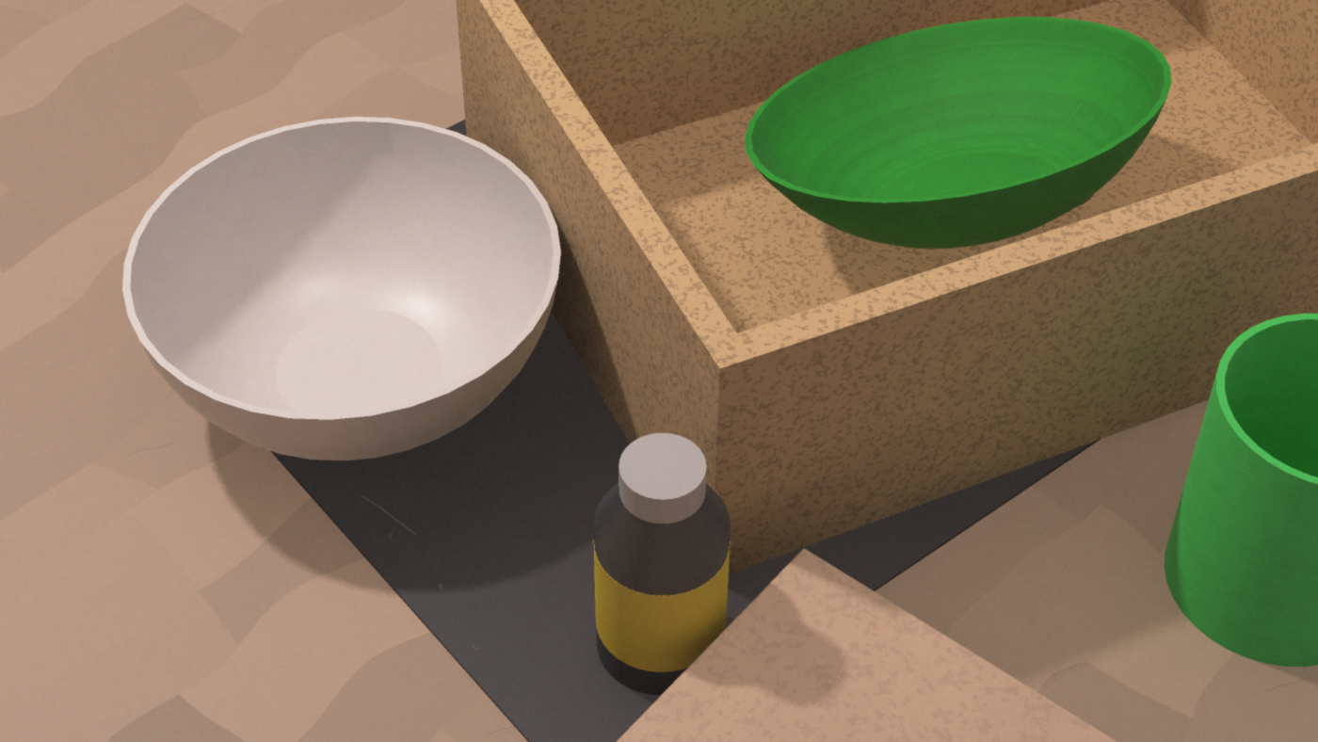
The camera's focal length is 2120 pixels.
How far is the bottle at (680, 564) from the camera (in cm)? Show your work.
True size ~ 4.7 cm
Opposite edges: (594, 564), (728, 564)
Apparent size = 728 - 594 = 134 px
Depth = focal length * true size / apparent size = 2120 * 4.7 / 134 = 74.4 cm
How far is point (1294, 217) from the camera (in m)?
0.823
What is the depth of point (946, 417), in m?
0.815
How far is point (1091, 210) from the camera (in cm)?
96.4
